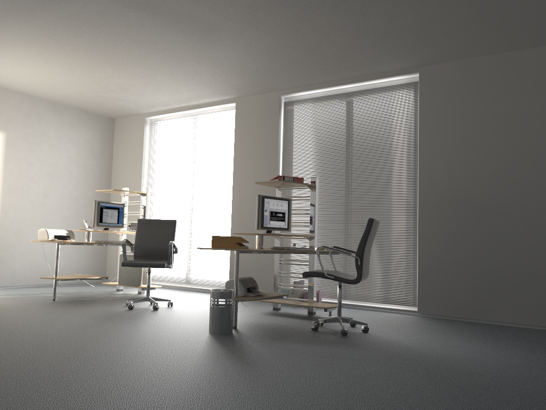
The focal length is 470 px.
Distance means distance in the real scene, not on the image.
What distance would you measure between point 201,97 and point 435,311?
454 cm

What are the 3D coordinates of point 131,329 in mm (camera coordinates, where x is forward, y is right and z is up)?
(4189, -1254, -1098)

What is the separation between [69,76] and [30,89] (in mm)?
1055

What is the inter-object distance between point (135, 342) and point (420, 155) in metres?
3.86

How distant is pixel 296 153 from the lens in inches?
264

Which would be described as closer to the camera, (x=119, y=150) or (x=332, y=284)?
(x=332, y=284)

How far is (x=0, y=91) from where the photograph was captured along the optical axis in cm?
704

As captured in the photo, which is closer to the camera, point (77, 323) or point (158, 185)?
point (77, 323)

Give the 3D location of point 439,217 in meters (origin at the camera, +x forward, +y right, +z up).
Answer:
(5.52, 1.94, -0.14)

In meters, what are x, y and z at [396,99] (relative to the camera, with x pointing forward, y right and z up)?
(5.98, 1.57, 1.34)

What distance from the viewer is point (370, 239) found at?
4437mm

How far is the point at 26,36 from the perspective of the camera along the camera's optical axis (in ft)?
17.2

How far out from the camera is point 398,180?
5888mm

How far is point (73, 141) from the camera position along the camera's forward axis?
8050 millimetres

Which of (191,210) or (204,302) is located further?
(191,210)

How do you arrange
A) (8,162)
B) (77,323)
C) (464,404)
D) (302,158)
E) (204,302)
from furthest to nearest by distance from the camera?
(8,162)
(302,158)
(204,302)
(77,323)
(464,404)

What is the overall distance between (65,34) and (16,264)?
3812 millimetres

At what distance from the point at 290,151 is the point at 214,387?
4.56 m

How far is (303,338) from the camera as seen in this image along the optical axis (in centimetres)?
402

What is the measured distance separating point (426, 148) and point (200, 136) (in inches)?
146

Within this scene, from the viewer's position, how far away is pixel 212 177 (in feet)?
25.1

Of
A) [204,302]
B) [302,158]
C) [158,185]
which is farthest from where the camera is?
[158,185]

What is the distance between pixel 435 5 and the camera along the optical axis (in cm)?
430
